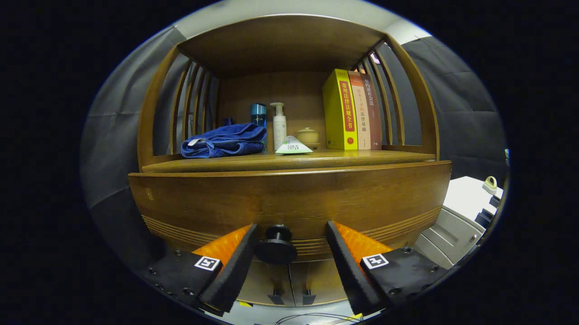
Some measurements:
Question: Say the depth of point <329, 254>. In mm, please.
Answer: 148mm

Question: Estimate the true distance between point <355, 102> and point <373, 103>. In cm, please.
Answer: 5.9cm

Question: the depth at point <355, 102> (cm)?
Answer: 32.8cm

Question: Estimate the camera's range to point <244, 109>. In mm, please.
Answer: 494mm

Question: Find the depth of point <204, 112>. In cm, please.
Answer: 39.1cm

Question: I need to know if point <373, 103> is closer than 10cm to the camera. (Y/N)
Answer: N

